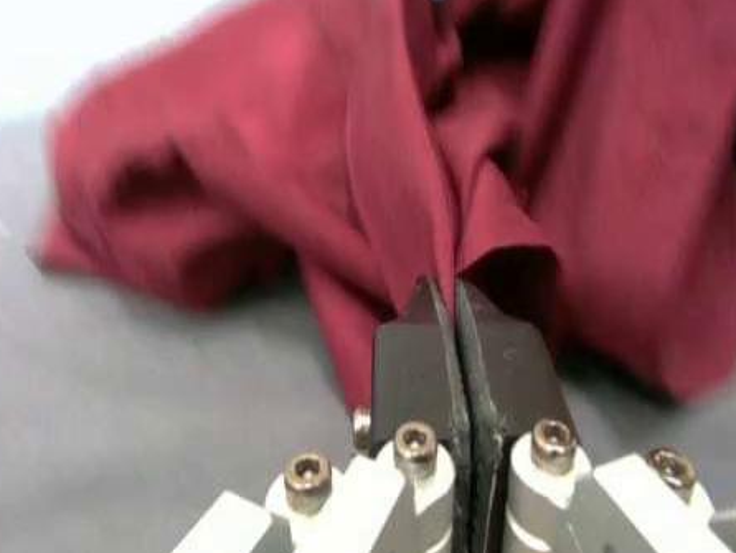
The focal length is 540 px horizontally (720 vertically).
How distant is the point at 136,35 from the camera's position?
0.516 metres

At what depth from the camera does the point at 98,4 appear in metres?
0.495

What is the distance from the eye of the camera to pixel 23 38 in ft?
1.560

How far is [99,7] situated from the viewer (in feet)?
1.628

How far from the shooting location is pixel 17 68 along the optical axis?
47.9cm

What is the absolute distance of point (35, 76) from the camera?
0.487 meters

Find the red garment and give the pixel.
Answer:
(613, 132)

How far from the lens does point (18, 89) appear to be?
483mm
